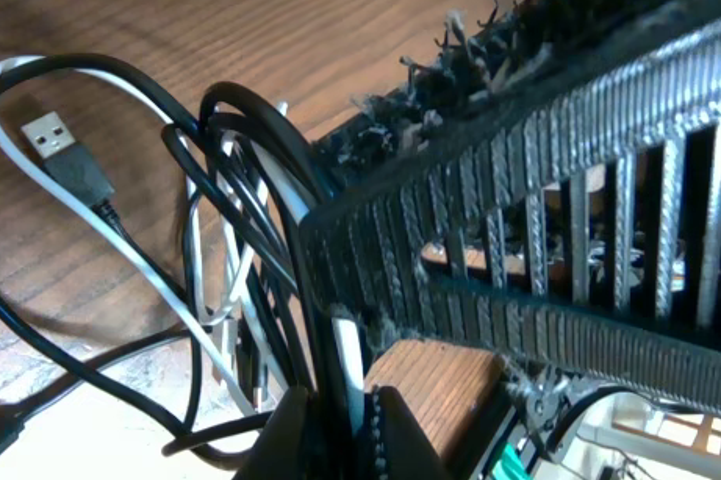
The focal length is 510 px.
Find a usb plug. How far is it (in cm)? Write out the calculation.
Pixel: (72, 168)
Endpoints: (33, 121), (102, 202)
Apparent size = sqrt((102 - 33)**2 + (202 - 121)**2) = 106 px
Real size ~ 3.5 cm
Depth = focal length * real size / apparent size = 510 * 3.5 / 106 = 16.8 cm
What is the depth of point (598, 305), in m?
0.060
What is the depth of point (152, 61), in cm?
20.0
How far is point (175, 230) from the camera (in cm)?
20.6
